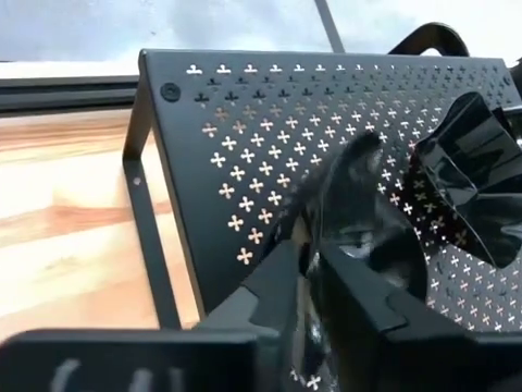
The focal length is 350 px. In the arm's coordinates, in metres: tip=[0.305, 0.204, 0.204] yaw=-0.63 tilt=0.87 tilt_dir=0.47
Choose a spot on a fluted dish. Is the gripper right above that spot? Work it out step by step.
Fluted dish: pixel (485, 186)
Spot straight below the gripper: (175, 312)
Error right in the picture ~ 0.160 m
Error up in the picture ~ 0.073 m
Picture right, in the arm's axes = (cos(yaw), sin(yaw)) = (cos(-0.63), sin(-0.63)) = (0.808, -0.589)
Picture up, in the arm's axes = (-sin(yaw), cos(yaw)) = (0.589, 0.808)
Move = error right * picture right + error up * picture up = 0.160 * (0.808, -0.589) + 0.073 * (0.589, 0.808) = (0.172, -0.035) m
Goal = tip + move = (0.305, 0.204) + (0.172, -0.035) = (0.477, 0.169) m
Length of the move = sqrt(0.172**2 + (-0.035)**2) = 0.176 m
Lined up (within 0.02 m)? 0.176 >= 0.02, so no
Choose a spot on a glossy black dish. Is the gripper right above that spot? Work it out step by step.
Glossy black dish: pixel (359, 218)
Spot straight below the gripper: (175, 312)
Error right in the picture ~ 0.043 m
Error up in the picture ~ 0.029 m
Picture right, in the arm's axes = (cos(yaw), sin(yaw)) = (cos(-0.63), sin(-0.63)) = (0.808, -0.589)
Picture up, in the arm's axes = (-sin(yaw), cos(yaw)) = (0.589, 0.808)
Move = error right * picture right + error up * picture up = 0.043 * (0.808, -0.589) + 0.029 * (0.589, 0.808) = (0.052, -0.002) m
Goal = tip + move = (0.305, 0.204) + (0.052, -0.002) = (0.357, 0.202) m
Length of the move = sqrt(0.052**2 + (-0.002)**2) = 0.052 m
Lined up (within 0.02 m)? 0.052 >= 0.02, so no
